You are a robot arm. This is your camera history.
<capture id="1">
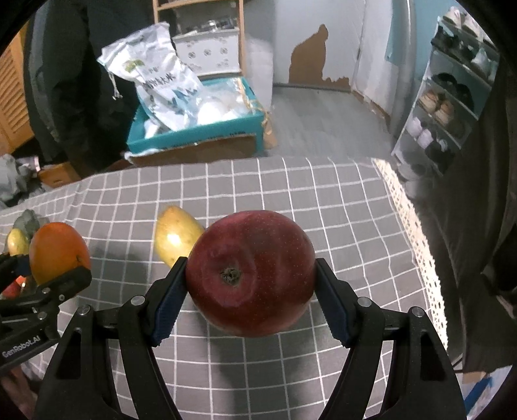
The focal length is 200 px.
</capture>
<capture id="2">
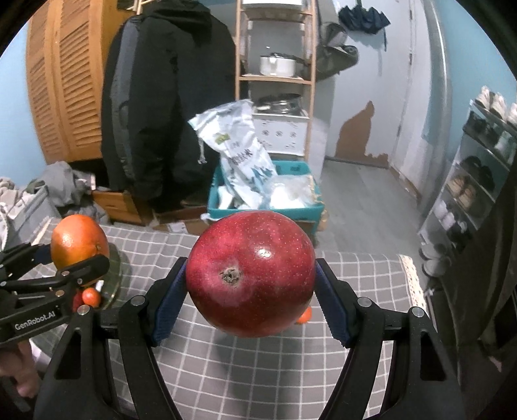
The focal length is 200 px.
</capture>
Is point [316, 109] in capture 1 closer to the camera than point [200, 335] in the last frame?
No
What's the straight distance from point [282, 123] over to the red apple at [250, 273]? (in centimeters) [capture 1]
111.8 cm
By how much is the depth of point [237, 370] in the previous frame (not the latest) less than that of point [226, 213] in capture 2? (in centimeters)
41.3 cm
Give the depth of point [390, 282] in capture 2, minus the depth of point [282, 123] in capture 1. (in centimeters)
-70.6 cm
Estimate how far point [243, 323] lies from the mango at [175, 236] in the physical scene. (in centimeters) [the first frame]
15.2 cm
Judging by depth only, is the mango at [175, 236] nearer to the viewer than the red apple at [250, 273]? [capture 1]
No
